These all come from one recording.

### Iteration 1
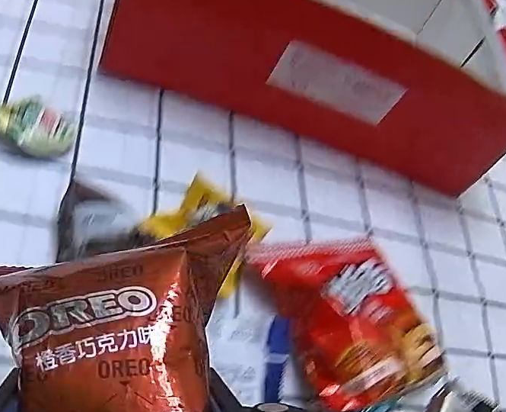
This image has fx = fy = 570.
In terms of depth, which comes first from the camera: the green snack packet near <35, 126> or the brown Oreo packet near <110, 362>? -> the brown Oreo packet
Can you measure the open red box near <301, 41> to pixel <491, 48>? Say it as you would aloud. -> one hundred eighty-six millimetres
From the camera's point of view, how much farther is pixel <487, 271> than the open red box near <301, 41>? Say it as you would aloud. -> eighty millimetres

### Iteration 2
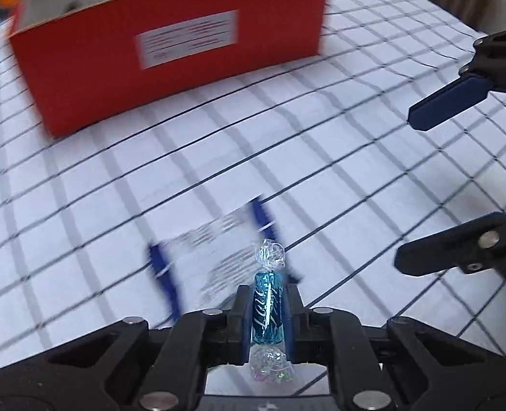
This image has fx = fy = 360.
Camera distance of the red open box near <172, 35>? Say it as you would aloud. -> two hundred sixty-one millimetres
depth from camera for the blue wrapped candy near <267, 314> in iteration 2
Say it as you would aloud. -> one hundred twenty-eight millimetres
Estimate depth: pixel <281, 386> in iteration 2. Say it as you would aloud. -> one hundred seventy-nine millimetres
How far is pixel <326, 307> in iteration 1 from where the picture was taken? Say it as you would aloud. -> two hundred seventy-five millimetres
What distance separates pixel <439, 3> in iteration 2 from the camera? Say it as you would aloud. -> nine hundred thirty-nine millimetres
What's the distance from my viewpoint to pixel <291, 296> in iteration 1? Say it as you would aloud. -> two hundred eighty-eight millimetres
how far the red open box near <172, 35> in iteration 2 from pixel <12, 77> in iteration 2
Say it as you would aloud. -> two hundred forty-two millimetres
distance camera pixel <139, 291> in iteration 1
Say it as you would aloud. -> one hundred twenty-six millimetres
